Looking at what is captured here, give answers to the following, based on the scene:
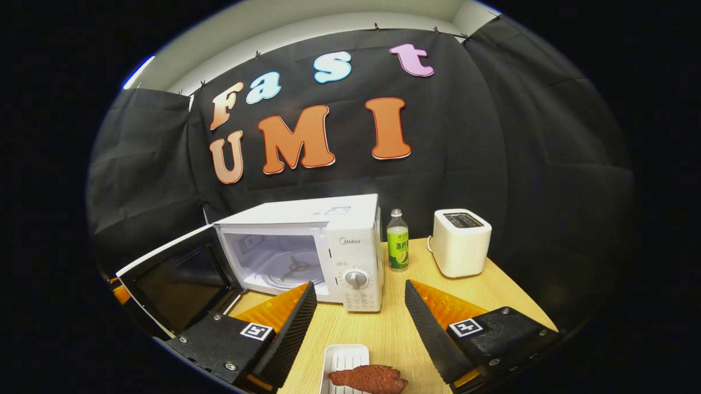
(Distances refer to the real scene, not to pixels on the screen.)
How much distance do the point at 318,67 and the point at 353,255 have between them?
37.12 inches

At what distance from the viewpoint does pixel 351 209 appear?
0.410 meters

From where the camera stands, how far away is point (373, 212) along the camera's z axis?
36.2cm

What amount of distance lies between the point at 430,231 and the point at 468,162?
37.8 centimetres

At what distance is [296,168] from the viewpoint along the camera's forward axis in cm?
78.5

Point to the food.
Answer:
[368, 379]

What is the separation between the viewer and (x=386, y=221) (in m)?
0.765

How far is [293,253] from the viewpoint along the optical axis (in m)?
0.618

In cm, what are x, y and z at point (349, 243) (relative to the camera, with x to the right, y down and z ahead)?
(-0.2, 8.8, 30.0)

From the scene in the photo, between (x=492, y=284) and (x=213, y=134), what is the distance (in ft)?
4.637

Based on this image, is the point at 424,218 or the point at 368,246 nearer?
the point at 368,246

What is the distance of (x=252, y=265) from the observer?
49.3 centimetres

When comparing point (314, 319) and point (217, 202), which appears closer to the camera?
point (314, 319)

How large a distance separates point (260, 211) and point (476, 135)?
906 mm

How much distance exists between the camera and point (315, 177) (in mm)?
780

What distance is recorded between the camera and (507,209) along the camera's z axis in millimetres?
622

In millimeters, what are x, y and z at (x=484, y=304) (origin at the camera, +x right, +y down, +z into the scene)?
(293, 267, 257)

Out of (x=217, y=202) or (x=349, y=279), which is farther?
(x=217, y=202)
